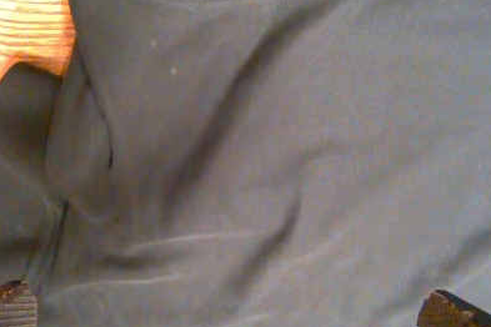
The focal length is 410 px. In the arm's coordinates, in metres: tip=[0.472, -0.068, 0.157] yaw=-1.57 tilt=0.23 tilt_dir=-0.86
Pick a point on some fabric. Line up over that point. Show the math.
Fabric: at (321, 142)
Going straight down, the gripper lands at: (184, 136)
Error right in the image ≈ 0.089 m
Error up in the image ≈ -0.007 m
Image right, in the arm's axes = (cos(yaw), sin(yaw)) = (cos(-1.57), sin(-1.57)) = (0.001, -1.000)
Image up, in the arm's axes = (-sin(yaw), cos(yaw)) = (1.000, 0.001)
Move = error right × image right + error up × image up = 0.089 × (0.001, -1.000) + (-0.007) × (1.000, 0.001) = (-0.007, -0.089) m
Target = tip + move = (0.472, -0.068) + (-0.007, -0.089) = (0.465, -0.157) m
Distance to move = √((-0.007)² + (-0.089)²) = 0.089 m
Lined up before the move (within 0.02 m)? 0.089 ≥ 0.02, so no
